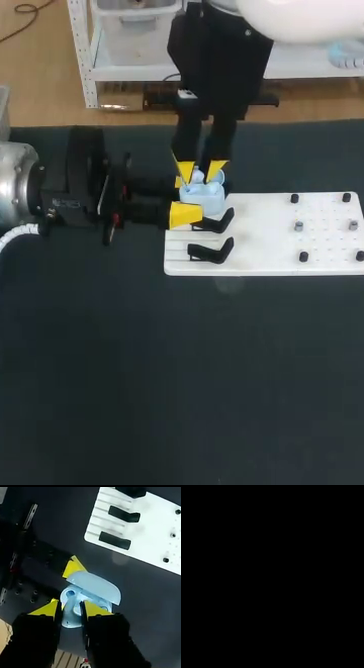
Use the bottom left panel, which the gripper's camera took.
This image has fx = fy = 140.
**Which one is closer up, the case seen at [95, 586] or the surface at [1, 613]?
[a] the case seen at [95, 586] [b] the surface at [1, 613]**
a

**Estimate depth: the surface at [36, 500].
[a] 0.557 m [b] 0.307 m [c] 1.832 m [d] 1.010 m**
b

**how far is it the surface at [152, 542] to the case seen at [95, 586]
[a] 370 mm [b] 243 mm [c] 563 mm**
b

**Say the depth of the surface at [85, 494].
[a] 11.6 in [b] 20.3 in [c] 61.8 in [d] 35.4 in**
a

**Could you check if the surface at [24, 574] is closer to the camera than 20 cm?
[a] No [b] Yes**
a

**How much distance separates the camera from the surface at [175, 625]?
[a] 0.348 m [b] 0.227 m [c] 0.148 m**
a

